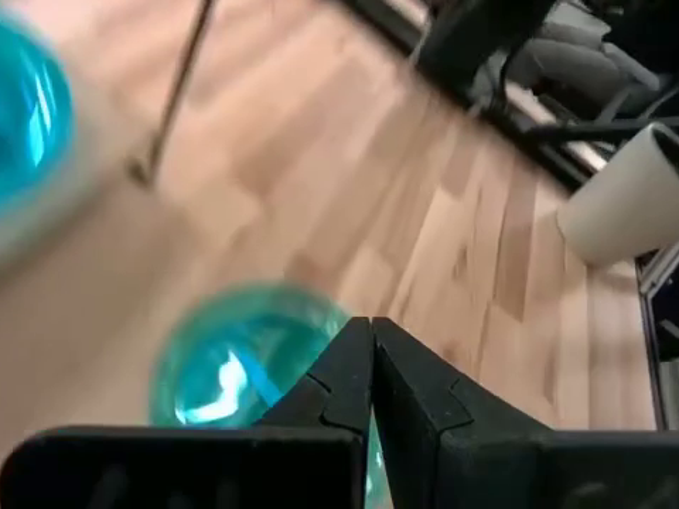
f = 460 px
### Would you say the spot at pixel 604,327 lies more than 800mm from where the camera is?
No

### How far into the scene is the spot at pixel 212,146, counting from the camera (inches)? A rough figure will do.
That's 15in.

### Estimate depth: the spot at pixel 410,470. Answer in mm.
Maybe 72mm.

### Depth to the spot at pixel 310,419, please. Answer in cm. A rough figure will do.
The camera is 6cm from the spot at pixel 310,419.

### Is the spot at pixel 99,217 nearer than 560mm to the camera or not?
Yes

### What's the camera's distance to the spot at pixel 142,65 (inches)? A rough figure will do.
Its depth is about 15in.

